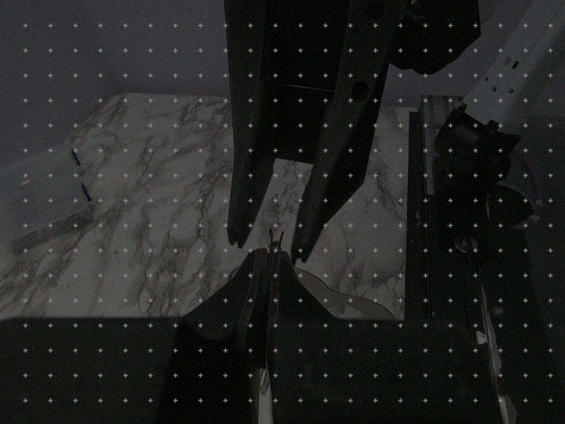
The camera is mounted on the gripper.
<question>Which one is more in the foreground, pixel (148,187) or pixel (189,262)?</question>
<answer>pixel (189,262)</answer>
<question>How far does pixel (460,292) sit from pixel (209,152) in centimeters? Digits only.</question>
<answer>48.8</answer>
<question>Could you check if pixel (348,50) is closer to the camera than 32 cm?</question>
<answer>yes</answer>
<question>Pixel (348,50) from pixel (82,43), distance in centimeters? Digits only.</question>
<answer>84.0</answer>
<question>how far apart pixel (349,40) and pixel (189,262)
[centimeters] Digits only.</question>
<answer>40.8</answer>
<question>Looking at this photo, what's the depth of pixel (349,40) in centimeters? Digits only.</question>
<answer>14.7</answer>
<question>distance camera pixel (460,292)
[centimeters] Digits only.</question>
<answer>42.9</answer>
